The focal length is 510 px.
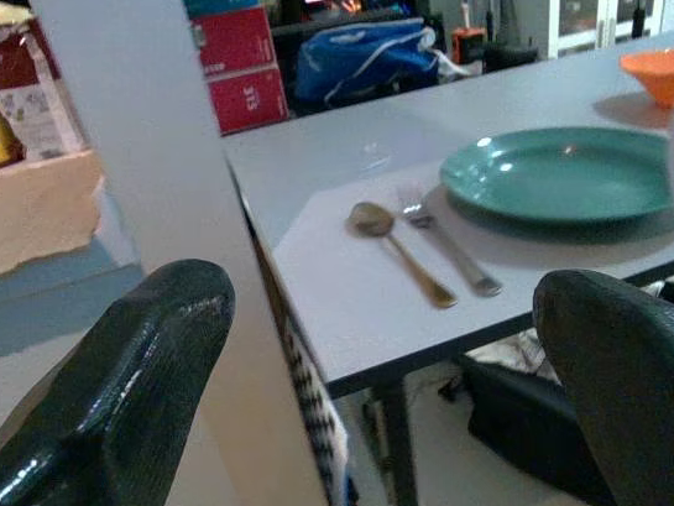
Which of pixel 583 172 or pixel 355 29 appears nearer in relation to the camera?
pixel 583 172

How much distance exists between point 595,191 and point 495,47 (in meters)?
0.743

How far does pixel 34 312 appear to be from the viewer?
41.7cm

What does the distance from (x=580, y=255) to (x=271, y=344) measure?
11.10 inches

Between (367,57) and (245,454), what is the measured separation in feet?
2.538

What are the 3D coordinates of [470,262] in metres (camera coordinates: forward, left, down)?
(0.406, -0.108, 0.008)

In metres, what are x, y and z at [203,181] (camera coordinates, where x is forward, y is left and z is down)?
(0.395, 0.104, -0.056)

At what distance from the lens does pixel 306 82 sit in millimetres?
1067

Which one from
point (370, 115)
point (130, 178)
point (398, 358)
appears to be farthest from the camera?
point (370, 115)

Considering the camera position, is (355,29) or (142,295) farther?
(355,29)

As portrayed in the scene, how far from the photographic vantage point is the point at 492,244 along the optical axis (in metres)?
0.424

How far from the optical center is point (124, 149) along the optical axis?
14.47 inches

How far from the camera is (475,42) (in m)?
1.078

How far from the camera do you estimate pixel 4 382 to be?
1.450ft

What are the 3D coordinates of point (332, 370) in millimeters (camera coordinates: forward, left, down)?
(326, 3, 75)

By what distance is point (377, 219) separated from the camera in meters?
0.482

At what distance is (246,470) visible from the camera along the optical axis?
0.567 meters

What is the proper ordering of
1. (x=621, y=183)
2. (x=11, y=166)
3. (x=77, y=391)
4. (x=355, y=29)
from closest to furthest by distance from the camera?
(x=77, y=391)
(x=621, y=183)
(x=11, y=166)
(x=355, y=29)

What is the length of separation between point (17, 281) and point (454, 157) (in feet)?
1.354

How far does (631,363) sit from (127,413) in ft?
0.227

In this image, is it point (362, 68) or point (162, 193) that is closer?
point (162, 193)

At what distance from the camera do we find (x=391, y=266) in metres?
0.422

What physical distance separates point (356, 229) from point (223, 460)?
11.42 inches
